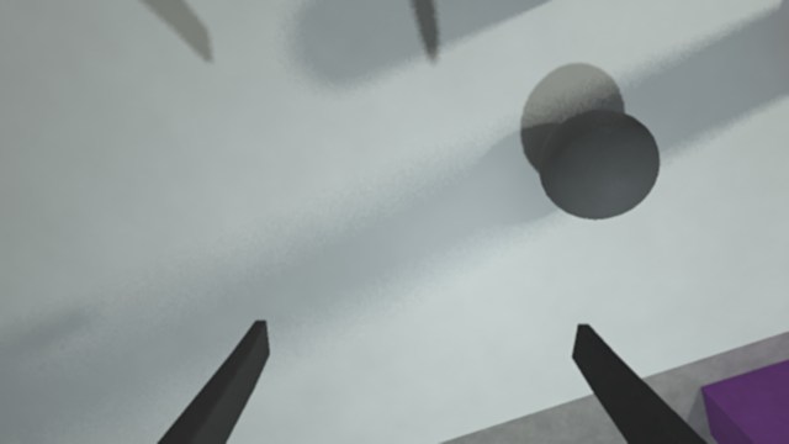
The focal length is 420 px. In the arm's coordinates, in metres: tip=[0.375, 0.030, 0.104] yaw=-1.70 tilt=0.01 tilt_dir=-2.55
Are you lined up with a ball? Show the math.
Ball: pixel (599, 164)
Going straight down, the gripper lands at: (406, 198)
Offset right in the picture ≈ 0.102 m
Offset up in the picture ≈ 0.040 m
Picture right, in the arm's axes = (cos(yaw), sin(yaw)) = (cos(-1.70), sin(-1.70)) = (-0.129, -0.992)
Picture up, in the arm's axes = (-sin(yaw), cos(yaw)) = (0.992, -0.129)
Move = offset right × picture right + offset up × picture up = 0.102 × (-0.129, -0.992) + 0.040 × (0.992, -0.129) = (0.027, -0.106) m
Target = tip + move = (0.375, 0.030) + (0.027, -0.106) = (0.402, -0.076) m
Distance to move = √(0.027² + (-0.106)²) = 0.109 m
Lined up (within 0.02 m)? 0.109 ≥ 0.02, so no
